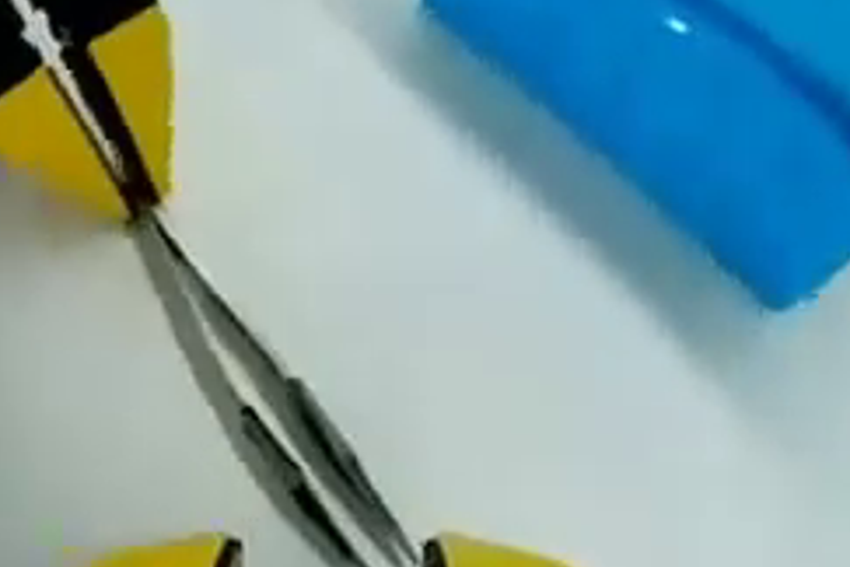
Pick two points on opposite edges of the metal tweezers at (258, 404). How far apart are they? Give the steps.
True size ≈ 1.9 cm
Opposite edges: (223, 430), (294, 379)
Apparent size = √((294 − 223)² + (430 − 379)²) = 87 px
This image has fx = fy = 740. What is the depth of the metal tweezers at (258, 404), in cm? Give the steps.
Depth = focal length × true size ÷ apparent size = 740 × 1.9 ÷ 87 = 16.2 cm
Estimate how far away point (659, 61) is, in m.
0.170
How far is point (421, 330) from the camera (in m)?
0.172
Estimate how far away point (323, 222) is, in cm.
18.9
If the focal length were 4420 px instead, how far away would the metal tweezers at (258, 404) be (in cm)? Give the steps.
Depth = focal length × true size ÷ apparent size = 4420 × 1.9 ÷ 87 = 96.5 cm
